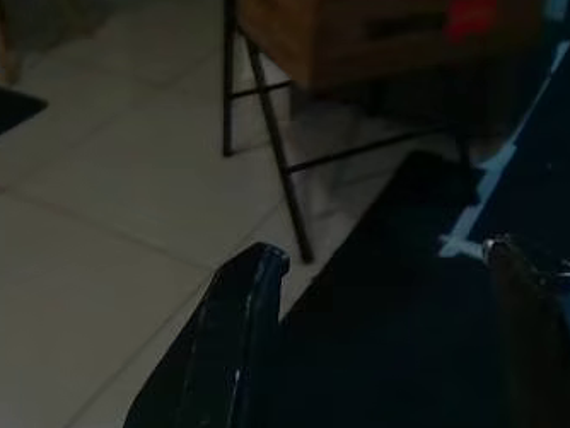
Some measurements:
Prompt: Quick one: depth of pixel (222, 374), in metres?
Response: 0.076 m

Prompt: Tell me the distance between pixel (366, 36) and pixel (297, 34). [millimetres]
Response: 99 mm

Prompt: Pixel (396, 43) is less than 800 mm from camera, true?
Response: no

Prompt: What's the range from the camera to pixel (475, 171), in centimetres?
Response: 147.5 cm

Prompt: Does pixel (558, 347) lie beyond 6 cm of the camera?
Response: yes

